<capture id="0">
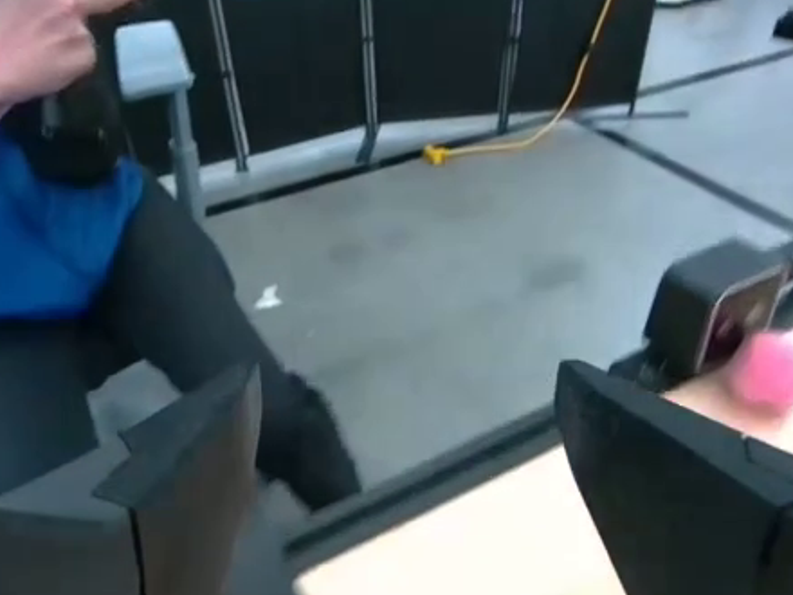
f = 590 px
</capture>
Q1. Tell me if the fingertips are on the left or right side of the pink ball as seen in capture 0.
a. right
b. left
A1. b

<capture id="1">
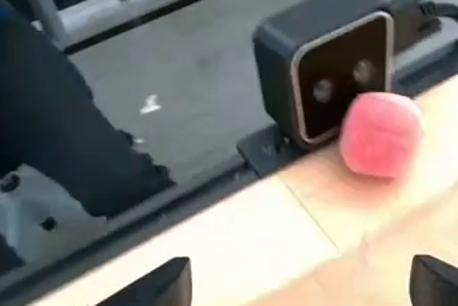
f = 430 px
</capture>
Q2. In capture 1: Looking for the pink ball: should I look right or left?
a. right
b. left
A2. a

